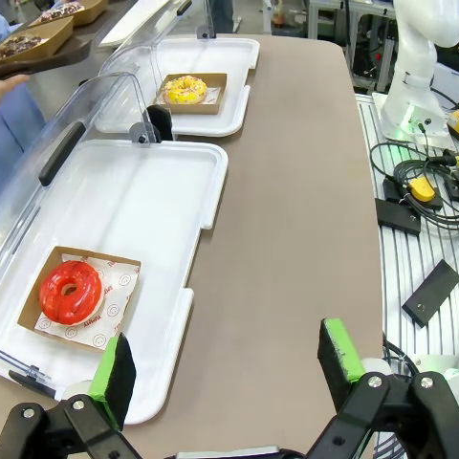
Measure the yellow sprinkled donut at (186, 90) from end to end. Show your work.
True span: about 9.0 cm
Edge pixels: (163, 89), (206, 89)
Span in the image = 206 - 163 = 43 px
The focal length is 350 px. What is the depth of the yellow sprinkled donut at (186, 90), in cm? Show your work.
Depth = focal length * true span / span in the image = 350 * 9.0 / 43 = 73.3 cm
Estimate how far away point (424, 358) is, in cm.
47.2
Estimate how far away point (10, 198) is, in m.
0.311
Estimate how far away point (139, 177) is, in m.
0.587
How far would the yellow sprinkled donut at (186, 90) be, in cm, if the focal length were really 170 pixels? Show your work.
Depth = focal length * true span / span in the image = 170 * 9.0 / 43 = 35.6 cm
